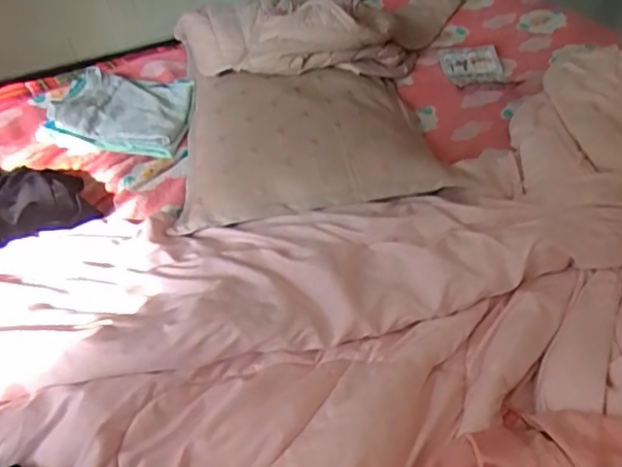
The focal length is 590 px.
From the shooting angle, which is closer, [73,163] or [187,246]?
[187,246]

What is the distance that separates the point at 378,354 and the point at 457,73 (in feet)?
2.731

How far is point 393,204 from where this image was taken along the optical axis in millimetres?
931

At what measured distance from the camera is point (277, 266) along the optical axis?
2.596 ft

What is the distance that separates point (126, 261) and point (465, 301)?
465 mm

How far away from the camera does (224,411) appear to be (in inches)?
26.83

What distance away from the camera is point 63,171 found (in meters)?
1.008

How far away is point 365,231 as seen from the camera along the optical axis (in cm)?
84.2

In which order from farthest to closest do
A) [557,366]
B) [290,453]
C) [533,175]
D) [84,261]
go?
[533,175]
[84,261]
[557,366]
[290,453]

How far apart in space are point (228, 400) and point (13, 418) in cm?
23.4

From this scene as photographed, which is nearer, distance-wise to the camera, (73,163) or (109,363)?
(109,363)

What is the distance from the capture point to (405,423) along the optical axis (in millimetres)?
664

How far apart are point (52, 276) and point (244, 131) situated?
1.244ft

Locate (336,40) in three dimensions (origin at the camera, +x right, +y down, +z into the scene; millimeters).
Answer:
(51, -385, 1170)

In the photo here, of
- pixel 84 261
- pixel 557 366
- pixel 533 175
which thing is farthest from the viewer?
pixel 533 175

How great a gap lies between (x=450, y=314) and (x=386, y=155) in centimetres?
37.3

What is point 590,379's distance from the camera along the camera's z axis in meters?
0.685

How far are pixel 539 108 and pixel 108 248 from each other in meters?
0.829

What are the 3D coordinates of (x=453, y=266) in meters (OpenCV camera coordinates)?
(0.188, 0.044, 0.774)

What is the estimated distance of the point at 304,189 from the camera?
920 millimetres

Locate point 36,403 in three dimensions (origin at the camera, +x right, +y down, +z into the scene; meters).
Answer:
(-0.310, 0.192, 0.660)

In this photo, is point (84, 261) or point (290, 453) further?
point (84, 261)

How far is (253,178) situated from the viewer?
3.064 feet
